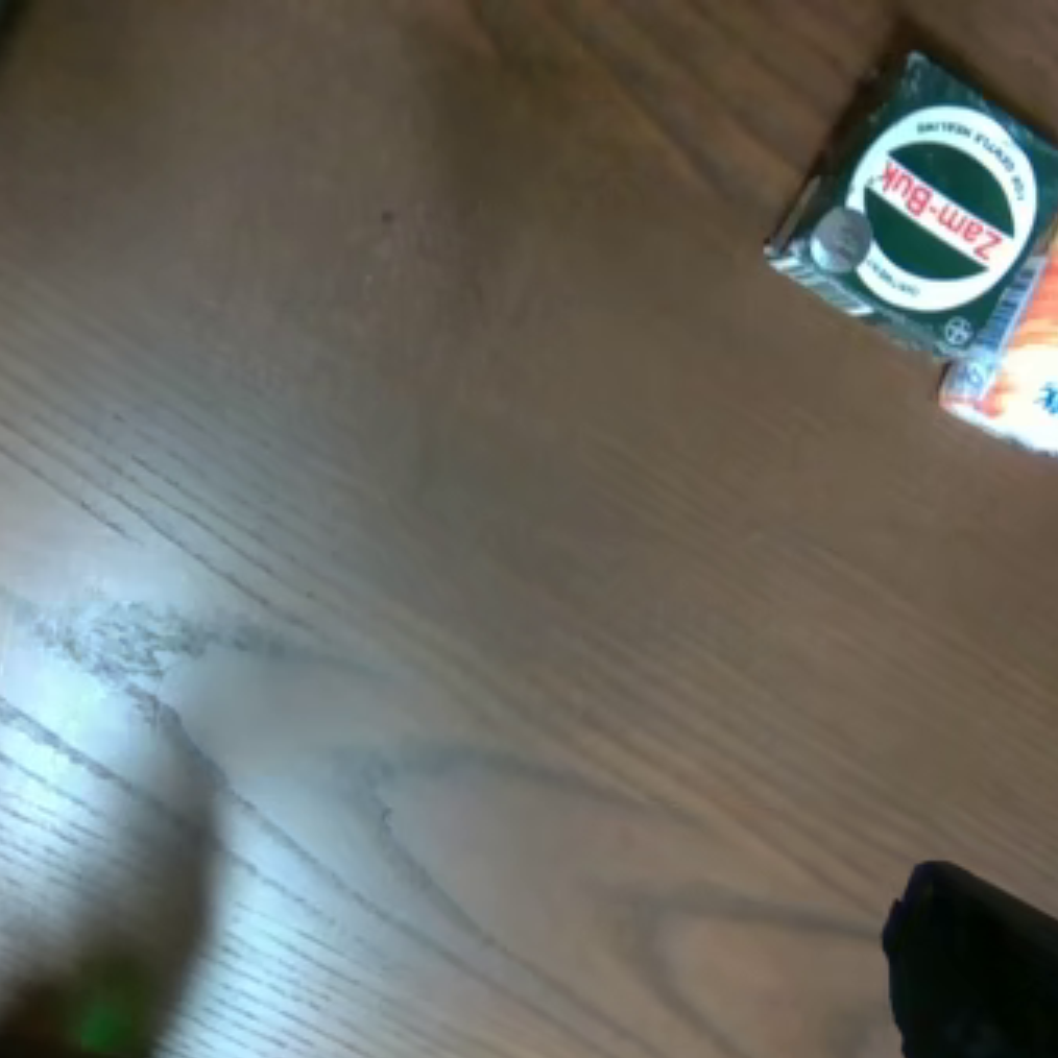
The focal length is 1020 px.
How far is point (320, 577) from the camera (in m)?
0.331
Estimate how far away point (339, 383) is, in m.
0.317
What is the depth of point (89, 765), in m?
0.343
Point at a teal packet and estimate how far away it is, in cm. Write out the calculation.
Pixel: (915, 233)
Endpoints: (867, 319), (999, 111)
Size in pixels = √((999 - 867)² + (319 - 111)²) = 246 px
Physical size ≈ 6.6 cm
Distance = focal length × physical size / size in pixels = 1020 × 6.6 / 246 = 27.4 cm
